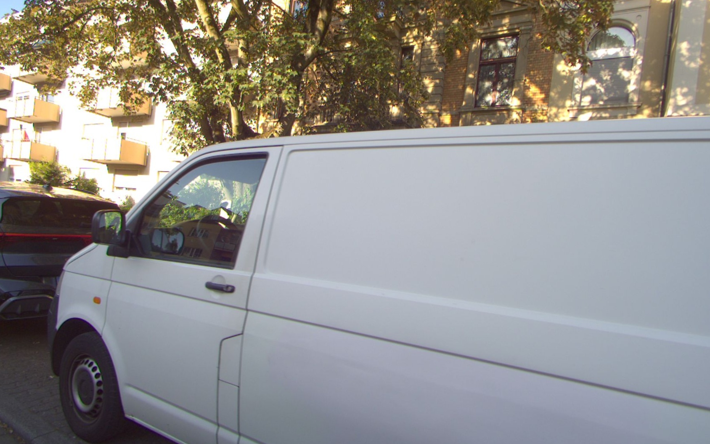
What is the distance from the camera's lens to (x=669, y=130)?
1266 mm

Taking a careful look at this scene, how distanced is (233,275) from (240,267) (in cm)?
52

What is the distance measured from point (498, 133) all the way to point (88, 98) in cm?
1286

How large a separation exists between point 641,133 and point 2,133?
43366mm

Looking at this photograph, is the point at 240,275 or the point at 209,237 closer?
the point at 209,237

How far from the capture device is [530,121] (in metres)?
1.45

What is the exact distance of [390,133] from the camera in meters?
1.95

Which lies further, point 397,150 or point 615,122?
point 397,150

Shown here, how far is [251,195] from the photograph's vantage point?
2046 millimetres

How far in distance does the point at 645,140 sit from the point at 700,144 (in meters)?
0.14

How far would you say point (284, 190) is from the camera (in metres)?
2.00

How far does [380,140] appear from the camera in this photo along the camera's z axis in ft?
5.63

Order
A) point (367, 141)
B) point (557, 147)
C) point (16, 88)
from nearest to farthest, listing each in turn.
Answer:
point (557, 147) → point (367, 141) → point (16, 88)

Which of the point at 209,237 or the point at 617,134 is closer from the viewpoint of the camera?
the point at 617,134

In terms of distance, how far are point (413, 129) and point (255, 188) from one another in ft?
2.67

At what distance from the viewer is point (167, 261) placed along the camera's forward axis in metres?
2.28

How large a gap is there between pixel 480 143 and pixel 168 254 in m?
1.91

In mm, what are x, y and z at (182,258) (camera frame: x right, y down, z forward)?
(-1051, 210, 2481)

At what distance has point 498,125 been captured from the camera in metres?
1.49

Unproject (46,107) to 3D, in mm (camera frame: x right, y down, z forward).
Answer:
(-20562, -7352, 27424)

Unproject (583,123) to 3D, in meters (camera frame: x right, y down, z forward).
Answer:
(0.78, -0.32, 1.46)

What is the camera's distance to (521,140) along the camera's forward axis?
1557 millimetres

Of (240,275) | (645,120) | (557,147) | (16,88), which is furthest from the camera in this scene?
(16,88)
